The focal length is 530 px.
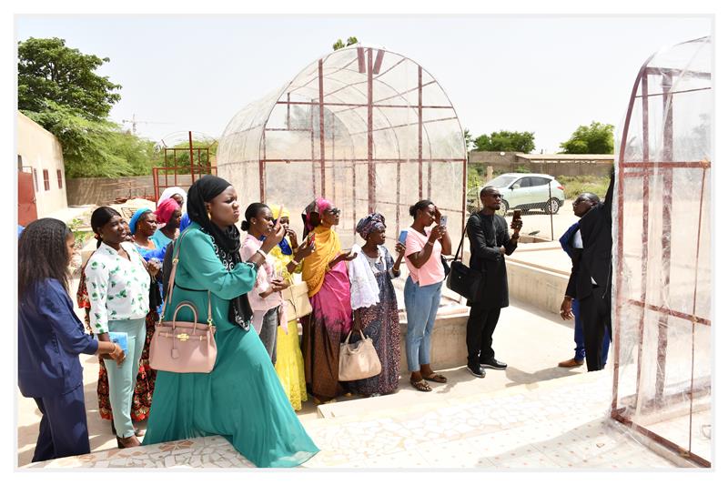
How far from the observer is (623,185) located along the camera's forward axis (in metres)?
2.78

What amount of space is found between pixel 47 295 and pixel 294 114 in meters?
5.34

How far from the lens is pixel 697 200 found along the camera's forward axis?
8.48 feet

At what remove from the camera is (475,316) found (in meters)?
4.71

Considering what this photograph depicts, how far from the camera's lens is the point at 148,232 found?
3729 mm

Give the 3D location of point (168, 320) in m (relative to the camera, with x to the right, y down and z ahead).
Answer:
(-0.90, 0.36, 2.46)

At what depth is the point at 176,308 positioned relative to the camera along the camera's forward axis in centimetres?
245

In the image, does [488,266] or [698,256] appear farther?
[488,266]

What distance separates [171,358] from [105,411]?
63.7 inches

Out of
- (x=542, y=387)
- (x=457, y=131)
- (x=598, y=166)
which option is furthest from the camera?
(x=598, y=166)

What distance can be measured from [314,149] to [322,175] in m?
1.67

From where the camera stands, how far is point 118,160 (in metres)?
26.5

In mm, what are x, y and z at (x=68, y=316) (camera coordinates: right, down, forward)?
(-1363, 340, 2463)

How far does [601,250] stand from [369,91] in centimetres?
310

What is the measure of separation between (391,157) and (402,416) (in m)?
5.64

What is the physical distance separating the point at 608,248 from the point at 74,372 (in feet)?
11.5

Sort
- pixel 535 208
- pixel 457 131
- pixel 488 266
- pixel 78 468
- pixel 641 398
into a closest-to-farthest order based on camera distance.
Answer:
pixel 78 468 → pixel 641 398 → pixel 488 266 → pixel 457 131 → pixel 535 208

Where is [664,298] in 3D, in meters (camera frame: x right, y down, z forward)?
(1.54, 0.28, 2.73)

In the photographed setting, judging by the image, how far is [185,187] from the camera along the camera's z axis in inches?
787

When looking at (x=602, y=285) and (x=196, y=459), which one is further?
(x=602, y=285)

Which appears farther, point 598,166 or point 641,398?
point 598,166

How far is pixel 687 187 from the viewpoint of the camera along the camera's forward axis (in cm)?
261

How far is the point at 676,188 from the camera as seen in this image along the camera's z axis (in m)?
2.65
